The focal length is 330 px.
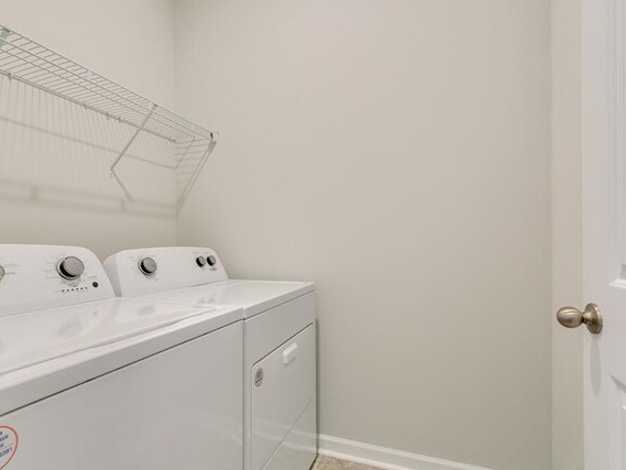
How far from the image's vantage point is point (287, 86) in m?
1.65

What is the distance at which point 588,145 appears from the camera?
2.15 ft

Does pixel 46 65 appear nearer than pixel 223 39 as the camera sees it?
Yes

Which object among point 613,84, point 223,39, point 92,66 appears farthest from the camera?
point 223,39

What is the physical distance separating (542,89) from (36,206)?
193 centimetres

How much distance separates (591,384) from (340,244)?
1.02 m

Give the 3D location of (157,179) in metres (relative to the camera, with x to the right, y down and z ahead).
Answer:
(-0.83, -0.30, 1.79)

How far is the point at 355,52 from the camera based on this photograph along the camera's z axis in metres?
1.53

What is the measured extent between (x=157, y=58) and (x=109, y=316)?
150cm

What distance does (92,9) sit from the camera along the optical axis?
1421 millimetres

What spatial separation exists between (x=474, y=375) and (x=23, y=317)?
1.53m

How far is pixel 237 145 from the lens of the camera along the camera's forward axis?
1.75 m

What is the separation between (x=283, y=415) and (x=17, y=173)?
126 centimetres

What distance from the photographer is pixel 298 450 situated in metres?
1.33

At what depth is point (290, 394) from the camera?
4.13 ft

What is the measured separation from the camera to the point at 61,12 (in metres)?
1.29

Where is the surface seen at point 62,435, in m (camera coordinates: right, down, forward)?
(-0.38, 0.30, 0.51)

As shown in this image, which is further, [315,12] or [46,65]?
[315,12]

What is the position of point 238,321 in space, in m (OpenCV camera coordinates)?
(-0.21, 0.24, 0.94)

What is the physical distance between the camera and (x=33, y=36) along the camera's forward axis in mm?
1198

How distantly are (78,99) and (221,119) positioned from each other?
630 mm

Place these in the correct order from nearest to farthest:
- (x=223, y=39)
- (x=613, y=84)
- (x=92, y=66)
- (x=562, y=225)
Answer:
(x=613, y=84) < (x=562, y=225) < (x=92, y=66) < (x=223, y=39)
